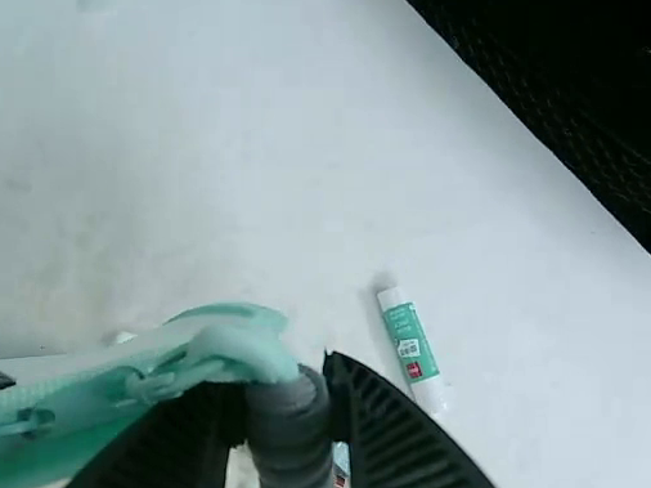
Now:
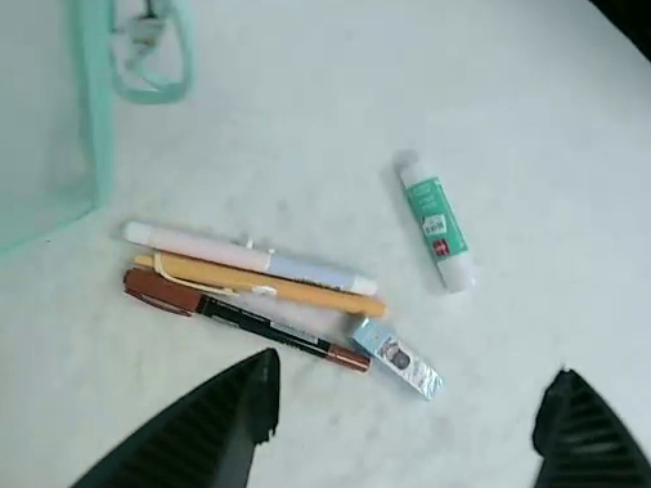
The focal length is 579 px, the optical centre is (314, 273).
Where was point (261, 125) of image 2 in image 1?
[251, 247]
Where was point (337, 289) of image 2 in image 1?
hidden
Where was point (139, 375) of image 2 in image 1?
out of view
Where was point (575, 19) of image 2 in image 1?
[535, 168]
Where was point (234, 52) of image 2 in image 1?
[231, 181]
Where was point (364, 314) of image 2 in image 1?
hidden
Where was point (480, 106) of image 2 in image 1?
[451, 239]
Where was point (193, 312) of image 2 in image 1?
hidden
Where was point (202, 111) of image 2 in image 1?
[198, 232]
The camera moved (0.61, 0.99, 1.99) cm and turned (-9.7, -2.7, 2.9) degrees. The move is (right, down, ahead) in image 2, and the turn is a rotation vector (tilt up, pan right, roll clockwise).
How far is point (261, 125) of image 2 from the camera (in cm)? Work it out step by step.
In image 1: (251, 247)
Lens distortion: small
Without the rotation = (251, 247) rotated by (9.7, 2.7, -2.9) degrees = (274, 150)
Parallax in y = 150 - 125 = 25 px
Pixels from centre = 150 - 273 = -123 px
Depth = (focal length * move down - pixels from centre * move ahead) / parallax = (579 * 0.99 - (-123) * 1.99) / 25 = (573.21 - (-244.77)) / 25 = 817.98 / 25 = 32.7 cm
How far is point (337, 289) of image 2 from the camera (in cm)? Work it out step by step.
In image 1: hidden, so can't triangulate
Depth by eye: about 33.1 cm
